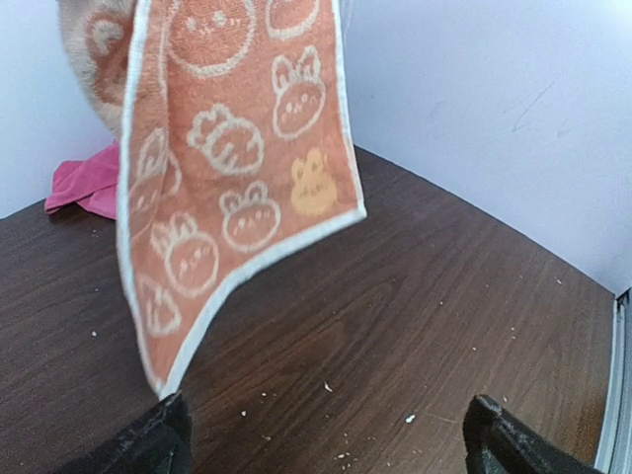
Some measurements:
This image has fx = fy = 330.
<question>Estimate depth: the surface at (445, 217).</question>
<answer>0.45 m.</answer>
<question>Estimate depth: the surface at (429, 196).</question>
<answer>0.49 m.</answer>
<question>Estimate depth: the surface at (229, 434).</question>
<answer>0.20 m.</answer>
